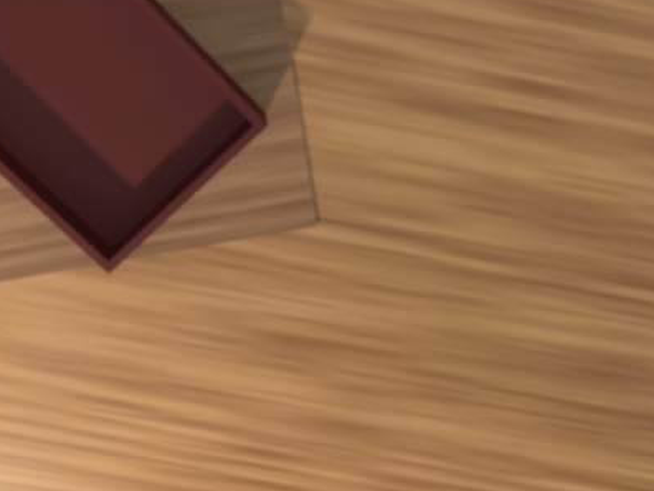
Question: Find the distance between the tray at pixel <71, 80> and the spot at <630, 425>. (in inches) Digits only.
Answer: 10.6

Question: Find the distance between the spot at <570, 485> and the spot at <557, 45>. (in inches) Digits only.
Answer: 7.4

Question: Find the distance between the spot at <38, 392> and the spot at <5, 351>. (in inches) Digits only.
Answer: 0.9

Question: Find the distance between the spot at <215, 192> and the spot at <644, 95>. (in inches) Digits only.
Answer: 6.4

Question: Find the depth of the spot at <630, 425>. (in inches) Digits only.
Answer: 19.5

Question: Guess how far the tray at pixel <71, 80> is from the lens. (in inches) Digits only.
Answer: 16.4

